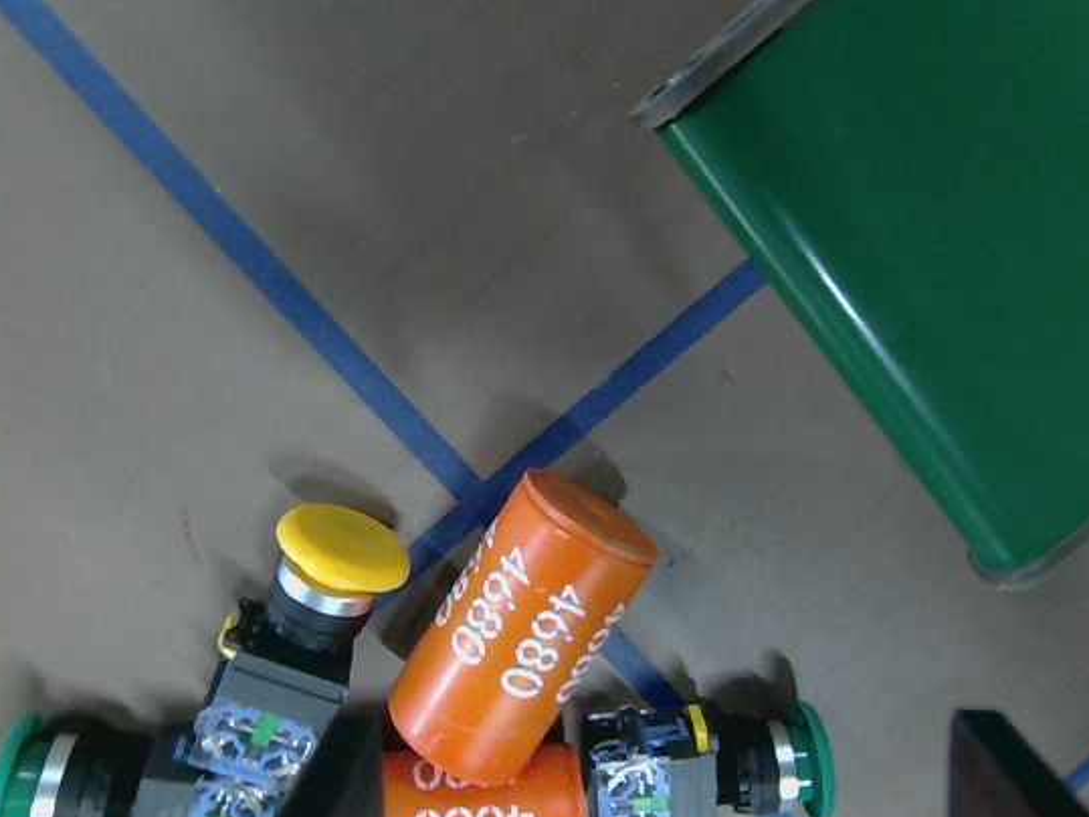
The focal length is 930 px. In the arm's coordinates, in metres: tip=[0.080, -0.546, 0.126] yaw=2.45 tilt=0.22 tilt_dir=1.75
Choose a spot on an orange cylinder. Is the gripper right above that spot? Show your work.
Orange cylinder: pixel (554, 573)
Spot straight below the gripper: (592, 541)
Error right in the picture ≈ -0.011 m
Error up in the picture ≈ -0.008 m
Picture right, in the arm's axes = (cos(yaw), sin(yaw)) = (cos(2.45), sin(2.45)) = (-0.770, 0.638)
Picture up, in the arm's axes = (-sin(yaw), cos(yaw)) = (-0.638, -0.770)
Move = error right × picture right + error up × picture up = -0.011 × (-0.770, 0.638) + (-0.008) × (-0.638, -0.770) = (0.014, -0.001) m
Goal = tip + move = (0.080, -0.546) + (0.014, -0.001) = (0.094, -0.547) m
Length of the move = √(0.014² + (-0.001)²) = 0.014 m
Lined up (within 0.02 m)? 0.014 < 0.02, so yes
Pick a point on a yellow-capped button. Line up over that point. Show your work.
Yellow-capped button: pixel (342, 549)
Spot straight below the gripper: (592, 541)
Error right in the picture ≈ -0.066 m
Error up in the picture ≈ -0.010 m
Picture right, in the arm's axes = (cos(yaw), sin(yaw)) = (cos(2.45), sin(2.45)) = (-0.770, 0.638)
Picture up, in the arm's axes = (-sin(yaw), cos(yaw)) = (-0.638, -0.770)
Move = error right × picture right + error up × picture up = -0.066 × (-0.770, 0.638) + (-0.010) × (-0.638, -0.770) = (0.057, -0.034) m
Goal = tip + move = (0.080, -0.546) + (0.057, -0.034) = (0.137, -0.580) m
Length of the move = √(0.057² + (-0.034)²) = 0.066 m
Lined up to begin with (within 0.02 m)? 0.066 ≥ 0.02, so no
